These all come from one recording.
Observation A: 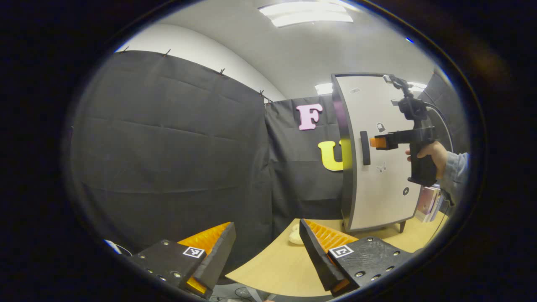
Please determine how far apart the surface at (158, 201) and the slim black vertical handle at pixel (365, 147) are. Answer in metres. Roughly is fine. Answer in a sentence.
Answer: They're about 0.95m apart.
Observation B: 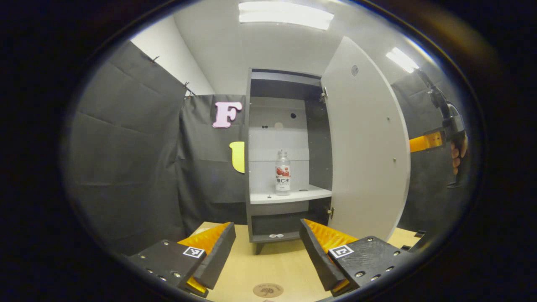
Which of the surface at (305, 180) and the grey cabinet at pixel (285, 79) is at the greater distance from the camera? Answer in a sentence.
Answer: It's the surface at (305, 180).
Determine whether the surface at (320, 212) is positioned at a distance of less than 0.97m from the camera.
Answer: Yep
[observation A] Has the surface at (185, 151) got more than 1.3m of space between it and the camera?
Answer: Nope
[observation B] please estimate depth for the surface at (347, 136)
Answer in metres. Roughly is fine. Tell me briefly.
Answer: About 0.41m from the camera.
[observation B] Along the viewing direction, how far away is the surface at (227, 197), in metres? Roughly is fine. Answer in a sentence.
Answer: That's 0.94m.
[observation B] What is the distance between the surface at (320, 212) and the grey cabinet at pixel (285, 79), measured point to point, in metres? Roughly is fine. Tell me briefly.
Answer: Straight line: 0.76m.
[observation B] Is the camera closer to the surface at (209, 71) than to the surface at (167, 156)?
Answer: Nope
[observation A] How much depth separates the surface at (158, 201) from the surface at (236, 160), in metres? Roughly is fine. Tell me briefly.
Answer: Just about 0.52m.
